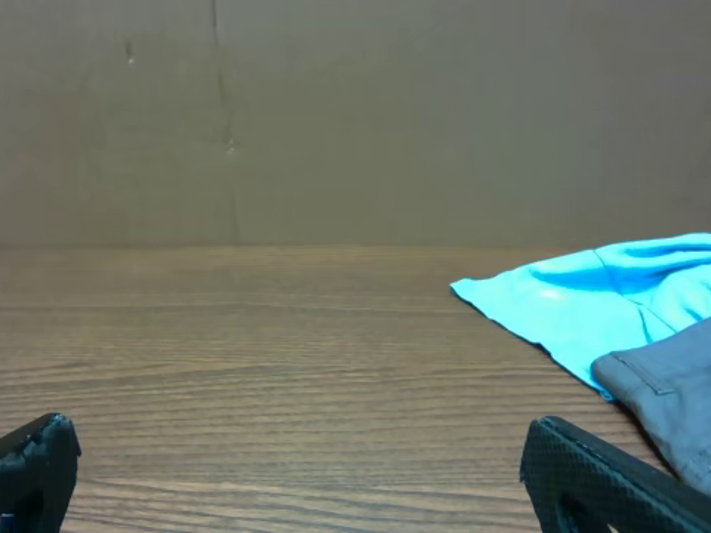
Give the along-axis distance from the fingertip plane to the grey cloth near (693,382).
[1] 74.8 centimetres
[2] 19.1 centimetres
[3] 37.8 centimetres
2
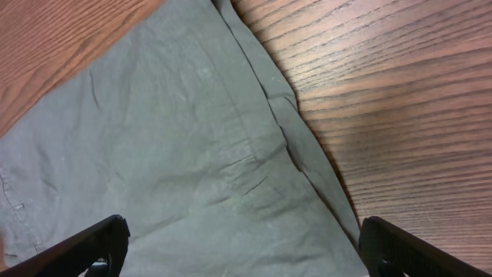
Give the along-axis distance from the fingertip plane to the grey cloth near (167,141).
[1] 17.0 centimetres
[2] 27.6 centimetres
1
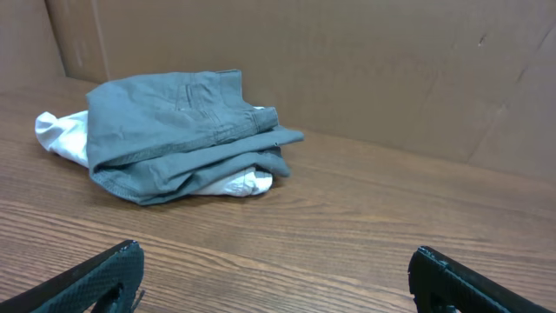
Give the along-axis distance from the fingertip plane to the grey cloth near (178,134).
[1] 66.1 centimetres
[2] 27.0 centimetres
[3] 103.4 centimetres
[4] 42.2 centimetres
2
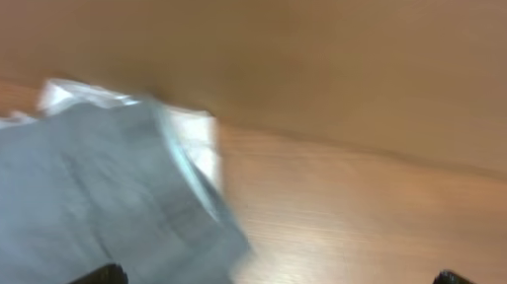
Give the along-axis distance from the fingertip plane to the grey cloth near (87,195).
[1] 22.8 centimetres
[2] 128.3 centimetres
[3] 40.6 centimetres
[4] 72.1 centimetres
1
